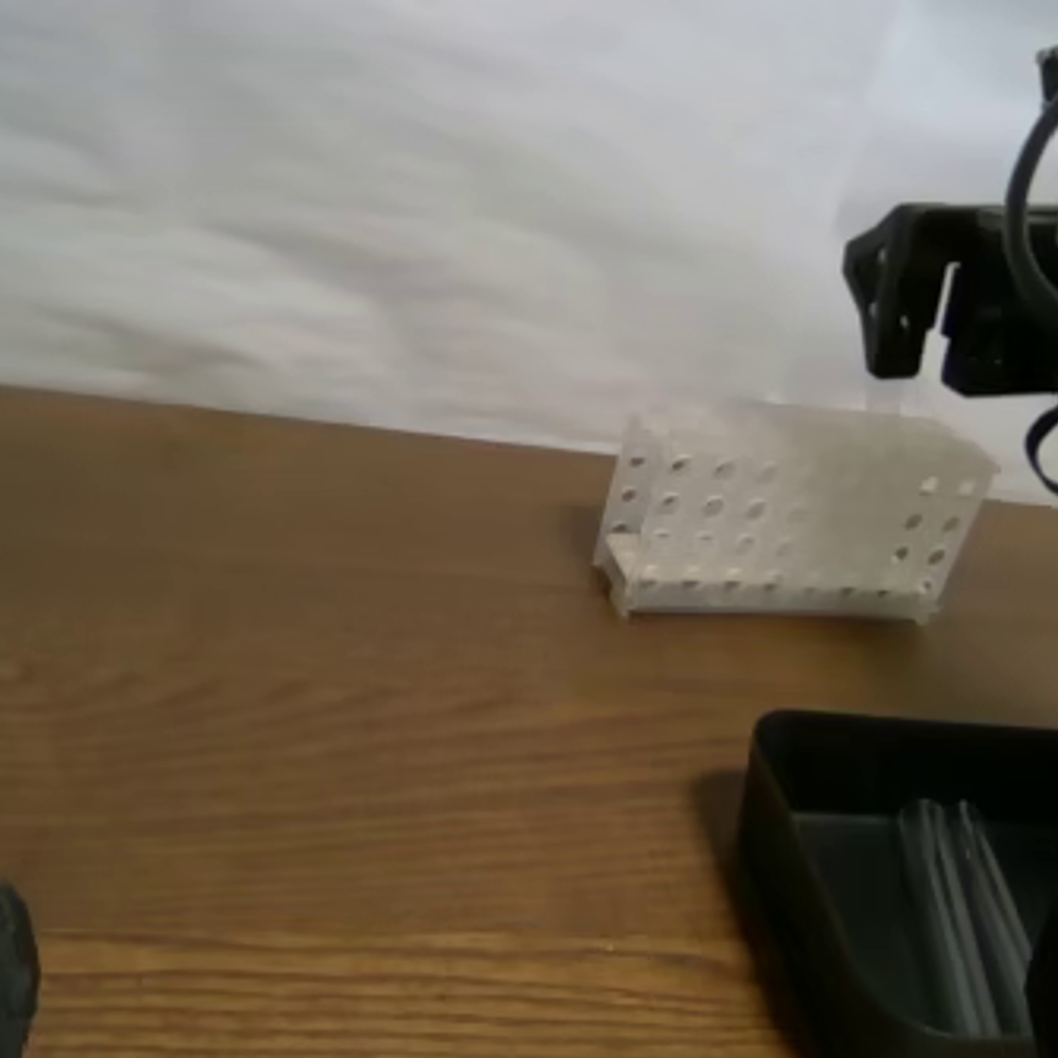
> More than 0.07 metres wide: is that true of the white rack at (784, 513)?
yes
> The black tray at (800, 857) is how far from the camera, in m? Number only.
0.322
> What's the real length of the white rack at (784, 513), longest dimension, in m? Number only.
0.187
